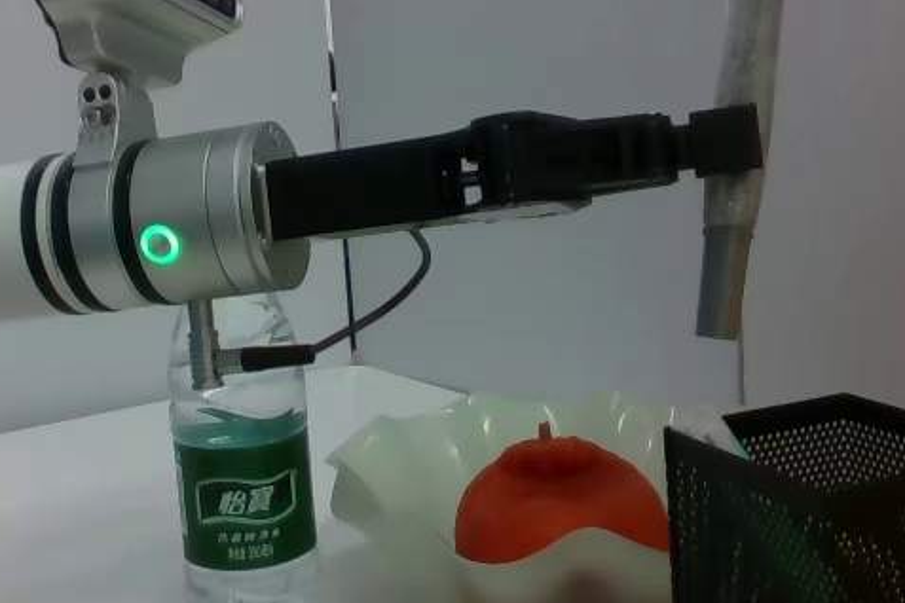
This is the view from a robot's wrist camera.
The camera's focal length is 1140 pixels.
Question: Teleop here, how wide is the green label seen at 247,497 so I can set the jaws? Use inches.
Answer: I'd put it at 2.2 inches.

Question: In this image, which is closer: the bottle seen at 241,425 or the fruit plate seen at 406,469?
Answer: The bottle.

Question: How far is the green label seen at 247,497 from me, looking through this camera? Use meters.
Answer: Roughly 0.483 meters from the viewpoint.

